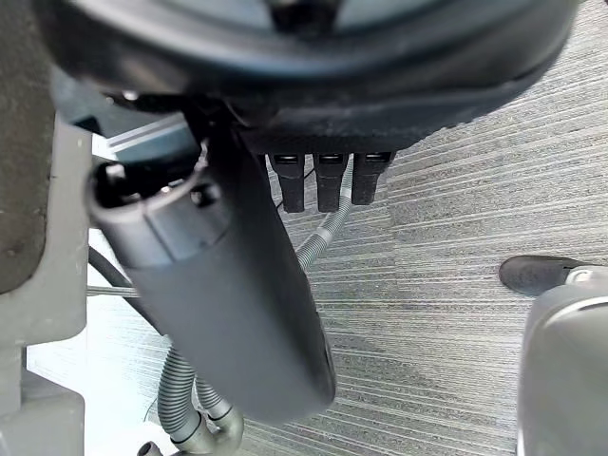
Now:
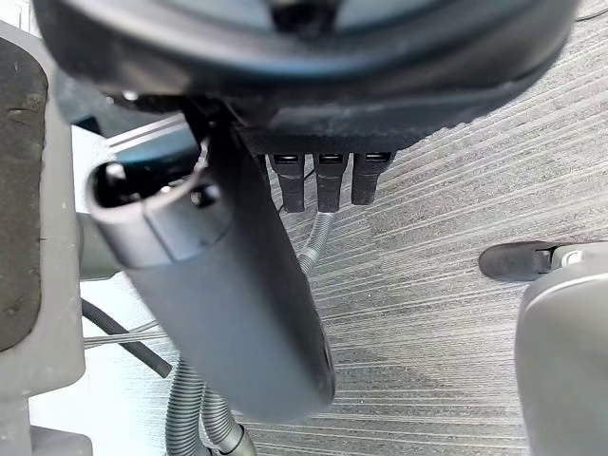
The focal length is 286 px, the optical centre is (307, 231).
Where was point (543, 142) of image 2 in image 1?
[595, 153]
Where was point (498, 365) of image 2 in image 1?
[498, 376]
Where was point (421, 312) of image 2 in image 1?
[428, 311]
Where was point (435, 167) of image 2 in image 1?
[472, 163]
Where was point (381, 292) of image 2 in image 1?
[390, 284]
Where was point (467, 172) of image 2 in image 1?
[506, 173]
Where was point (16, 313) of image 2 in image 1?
[17, 254]
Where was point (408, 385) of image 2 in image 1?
[402, 380]
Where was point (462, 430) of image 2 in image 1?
[448, 433]
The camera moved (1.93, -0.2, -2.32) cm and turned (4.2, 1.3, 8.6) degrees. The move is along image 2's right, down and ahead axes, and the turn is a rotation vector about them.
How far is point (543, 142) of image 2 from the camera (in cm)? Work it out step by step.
Match in image 1: (595, 153)
Lens distortion: too large to triangulate
Depth ≈ 50.3 cm
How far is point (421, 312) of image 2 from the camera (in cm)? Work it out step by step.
Match in image 1: (428, 311)
Lens distortion: small
Corrected for the turn = (428, 311) rotated by (-4.2, -1.3, -8.6) degrees = (435, 314)
Shift in x = 435 - 421 = 14 px
Pixels from centre = 435 - 307 = 128 px
Depth = (focal length · move right - pixels from centre · move ahead) / shift = (286 · 1.93 - 128 · (-2.32)) / 14 = (551.98 - (-296.96)) / 14 = 848.94 / 14 = 60.6 cm
